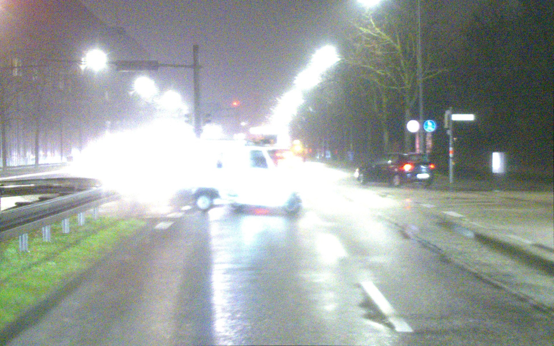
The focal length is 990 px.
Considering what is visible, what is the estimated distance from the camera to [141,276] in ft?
40.0

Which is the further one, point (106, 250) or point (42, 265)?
point (106, 250)

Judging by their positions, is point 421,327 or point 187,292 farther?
point 187,292

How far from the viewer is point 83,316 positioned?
9302 millimetres

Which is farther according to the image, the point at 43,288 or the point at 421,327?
the point at 43,288

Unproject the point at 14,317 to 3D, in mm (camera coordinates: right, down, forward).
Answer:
(-2159, 1217, 8189)

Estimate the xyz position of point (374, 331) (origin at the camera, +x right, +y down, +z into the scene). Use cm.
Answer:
(86, 139, 853)

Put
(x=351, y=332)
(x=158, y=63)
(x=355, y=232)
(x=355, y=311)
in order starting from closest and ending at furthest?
(x=351, y=332) → (x=355, y=311) → (x=355, y=232) → (x=158, y=63)

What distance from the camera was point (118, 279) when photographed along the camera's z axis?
11.9 m

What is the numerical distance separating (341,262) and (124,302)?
4208 millimetres

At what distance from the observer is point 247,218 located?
76.2 ft

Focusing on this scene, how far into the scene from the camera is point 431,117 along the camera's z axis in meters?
52.7

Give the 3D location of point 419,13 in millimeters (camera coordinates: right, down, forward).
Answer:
(8203, -8821, 56393)

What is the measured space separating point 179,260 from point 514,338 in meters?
6.30

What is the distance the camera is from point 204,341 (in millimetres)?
8050

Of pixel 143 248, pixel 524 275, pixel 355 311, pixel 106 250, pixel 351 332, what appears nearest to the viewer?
pixel 351 332

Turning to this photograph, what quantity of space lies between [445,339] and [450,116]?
45.3 m

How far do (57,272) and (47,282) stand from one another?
0.90 m

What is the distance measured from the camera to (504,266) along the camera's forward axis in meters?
13.3

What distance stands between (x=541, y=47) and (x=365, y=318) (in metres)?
61.2

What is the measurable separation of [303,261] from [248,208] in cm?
992

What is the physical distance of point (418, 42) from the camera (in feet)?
190

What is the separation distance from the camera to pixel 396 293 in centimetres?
1091
